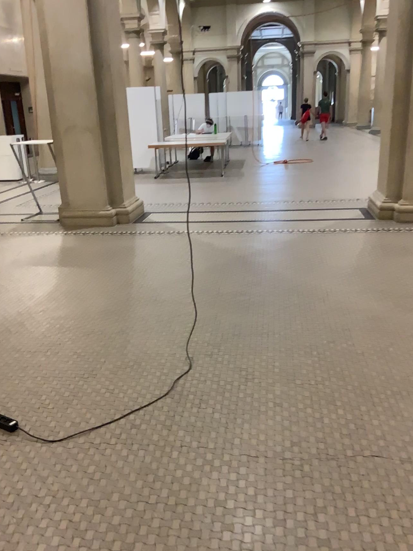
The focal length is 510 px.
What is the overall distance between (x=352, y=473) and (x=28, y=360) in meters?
2.06

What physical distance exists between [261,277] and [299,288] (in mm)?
441

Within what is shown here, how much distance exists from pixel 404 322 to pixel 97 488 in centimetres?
236

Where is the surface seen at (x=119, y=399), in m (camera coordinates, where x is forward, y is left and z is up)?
(2.77, 0.47, -0.67)

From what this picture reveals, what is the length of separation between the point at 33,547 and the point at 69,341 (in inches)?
68.1

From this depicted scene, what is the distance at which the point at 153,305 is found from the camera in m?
4.01

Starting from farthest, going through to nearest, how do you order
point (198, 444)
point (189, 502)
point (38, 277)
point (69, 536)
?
point (38, 277), point (198, 444), point (189, 502), point (69, 536)

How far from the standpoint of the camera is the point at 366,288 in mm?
4176

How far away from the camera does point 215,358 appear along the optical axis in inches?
125

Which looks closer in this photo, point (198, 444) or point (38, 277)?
point (198, 444)

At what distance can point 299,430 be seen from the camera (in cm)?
245

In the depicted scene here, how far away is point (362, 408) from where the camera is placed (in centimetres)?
260

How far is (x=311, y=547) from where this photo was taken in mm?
1806

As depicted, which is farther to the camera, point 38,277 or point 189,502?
point 38,277

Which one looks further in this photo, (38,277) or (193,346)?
(38,277)

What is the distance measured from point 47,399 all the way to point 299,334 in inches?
64.9

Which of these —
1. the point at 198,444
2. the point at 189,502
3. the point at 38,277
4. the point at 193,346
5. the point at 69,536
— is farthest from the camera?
the point at 38,277

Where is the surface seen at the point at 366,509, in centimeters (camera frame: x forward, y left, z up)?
(197, -61, -90)

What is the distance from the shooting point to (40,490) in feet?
7.00

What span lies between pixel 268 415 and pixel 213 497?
0.62m

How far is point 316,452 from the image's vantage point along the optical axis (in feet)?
7.54

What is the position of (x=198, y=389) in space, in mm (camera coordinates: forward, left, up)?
(2829, 43, -631)

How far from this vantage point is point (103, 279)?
467 centimetres
